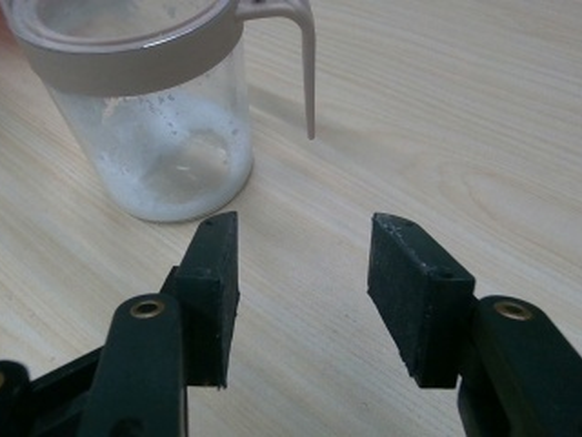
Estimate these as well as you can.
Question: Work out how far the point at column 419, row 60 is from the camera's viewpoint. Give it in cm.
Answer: 26.5 centimeters

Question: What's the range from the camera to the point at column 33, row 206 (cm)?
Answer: 19.2 centimeters

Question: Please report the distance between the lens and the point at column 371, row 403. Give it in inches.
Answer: 5.7 inches

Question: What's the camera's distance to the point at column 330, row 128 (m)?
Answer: 0.226 meters

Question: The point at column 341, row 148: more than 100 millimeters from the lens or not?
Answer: Yep

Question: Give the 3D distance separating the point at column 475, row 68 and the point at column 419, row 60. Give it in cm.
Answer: 3.6 centimeters

